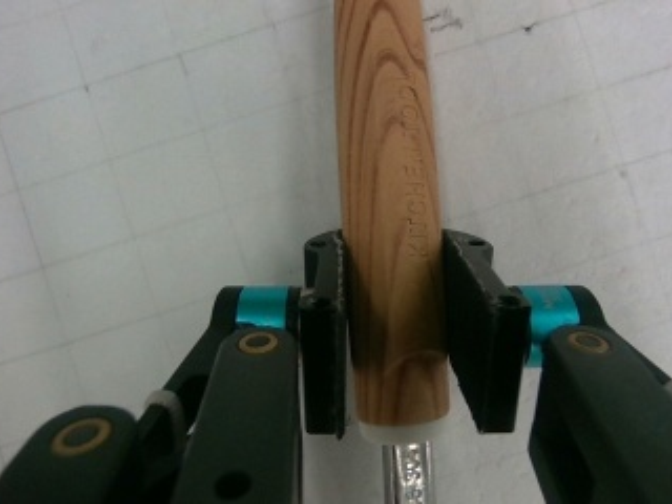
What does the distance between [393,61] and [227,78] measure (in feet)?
0.146

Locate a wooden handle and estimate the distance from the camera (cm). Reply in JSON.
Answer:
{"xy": [389, 198], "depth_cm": 8.5}

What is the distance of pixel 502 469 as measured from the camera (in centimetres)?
10.9

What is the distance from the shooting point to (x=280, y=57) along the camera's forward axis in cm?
11.0

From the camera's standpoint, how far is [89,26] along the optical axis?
4.40 inches

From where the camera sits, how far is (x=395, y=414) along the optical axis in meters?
0.081

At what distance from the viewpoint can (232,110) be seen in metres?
0.111

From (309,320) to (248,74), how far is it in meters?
0.070

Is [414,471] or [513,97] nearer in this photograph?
[414,471]

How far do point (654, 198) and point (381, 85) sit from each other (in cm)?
7.4

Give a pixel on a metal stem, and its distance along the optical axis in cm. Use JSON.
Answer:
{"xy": [410, 473], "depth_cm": 8.3}

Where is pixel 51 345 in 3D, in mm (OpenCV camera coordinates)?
(-69, 23, 112)

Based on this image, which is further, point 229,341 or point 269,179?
point 269,179

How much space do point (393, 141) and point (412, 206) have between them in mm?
13

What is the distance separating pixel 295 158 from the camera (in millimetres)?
111

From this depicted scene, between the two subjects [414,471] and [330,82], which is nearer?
[414,471]

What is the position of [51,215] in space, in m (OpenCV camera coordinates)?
(-0.069, -0.009, 0.112)

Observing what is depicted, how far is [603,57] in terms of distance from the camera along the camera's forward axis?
0.108 metres

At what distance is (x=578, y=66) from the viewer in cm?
10.9
